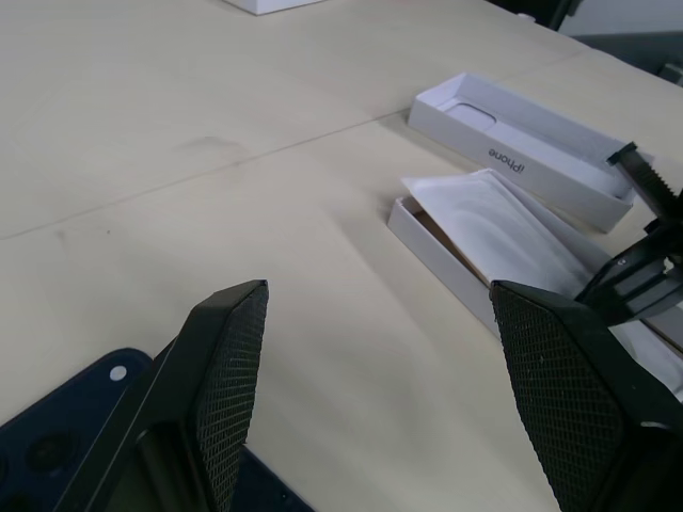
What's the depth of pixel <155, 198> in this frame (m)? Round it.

0.25 meters

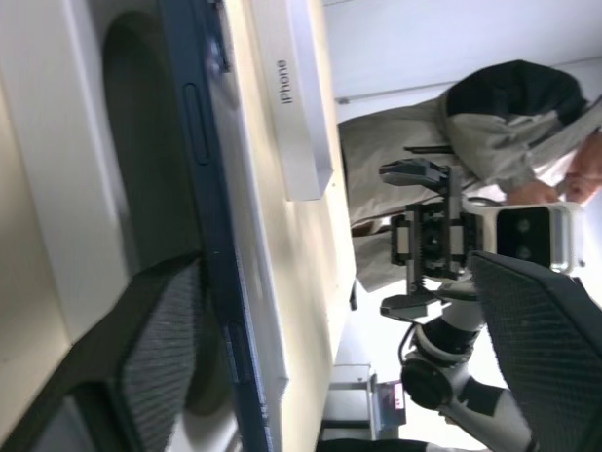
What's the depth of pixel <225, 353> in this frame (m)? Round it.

0.09 meters

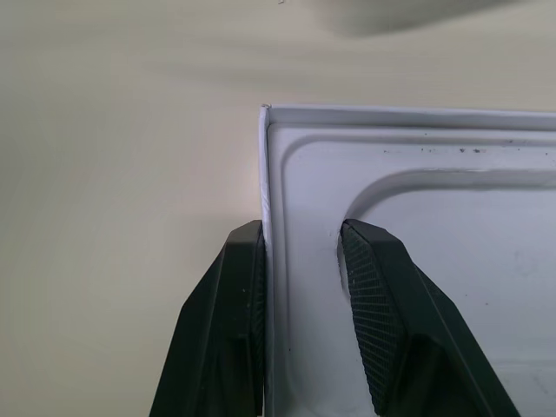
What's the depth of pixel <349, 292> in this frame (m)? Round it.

0.09 meters

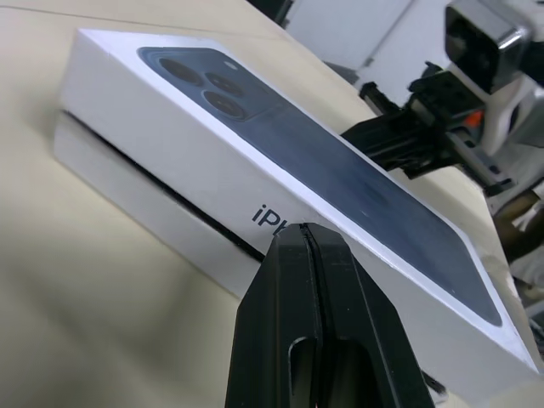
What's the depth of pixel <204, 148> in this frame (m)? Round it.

0.10 meters

